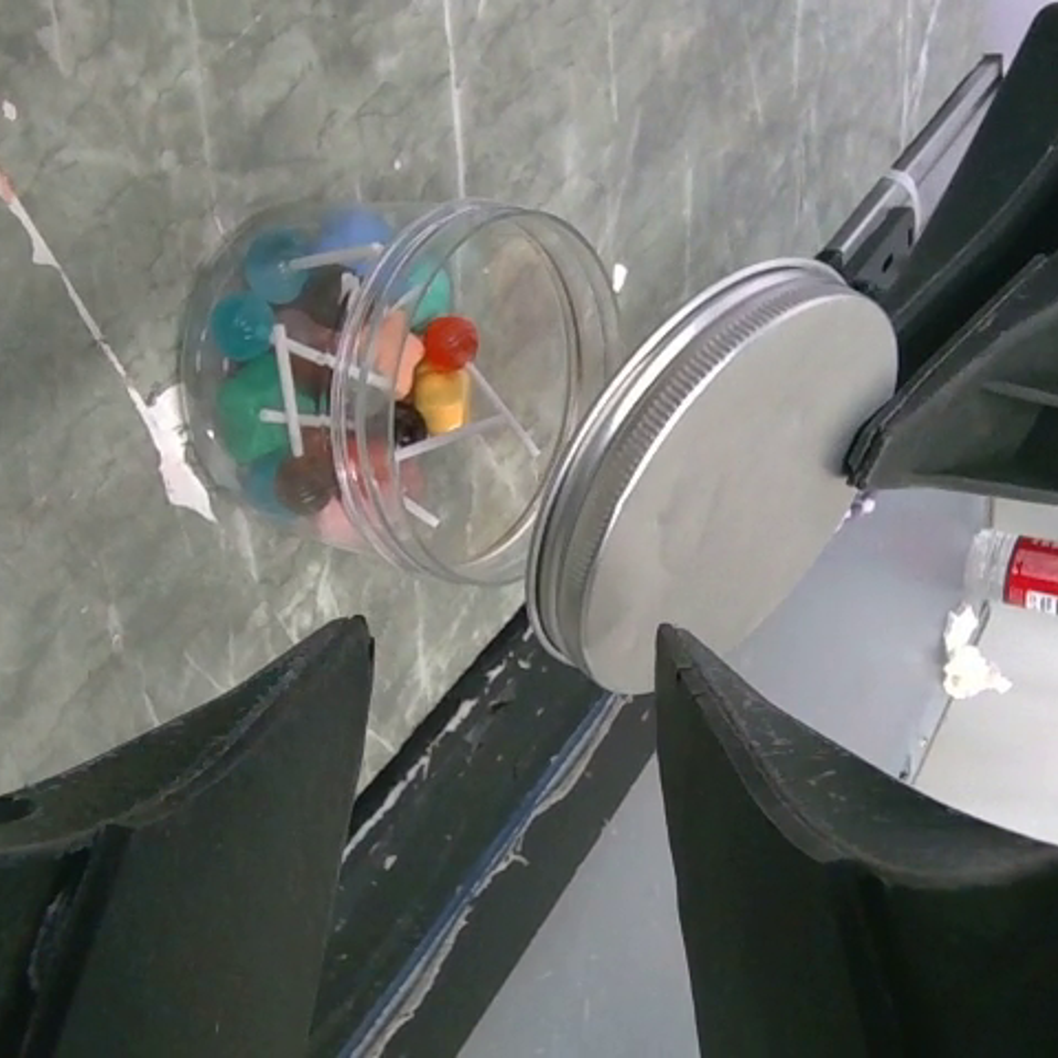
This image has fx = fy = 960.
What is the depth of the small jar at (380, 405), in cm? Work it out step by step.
Physical span ≈ 8.3 cm
Edge pixels: (334, 545), (447, 204)
Span in pixels = √((447 − 334)² + (545 − 204)²) = 359 px
Depth = focal length × physical span / span in pixels = 960 × 8.3 / 359 = 22.2 cm
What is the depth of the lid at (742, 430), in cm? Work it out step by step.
Physical span ≈ 7.6 cm
Edge pixels: (569, 662), (849, 289)
Span in pixels = √((849 − 569)² + (662 − 289)²) = 466 px
Depth = focal length × physical span / span in pixels = 960 × 7.6 / 466 = 15.7 cm
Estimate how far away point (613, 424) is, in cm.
13.9
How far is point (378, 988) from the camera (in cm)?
30.3
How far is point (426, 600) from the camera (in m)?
0.286
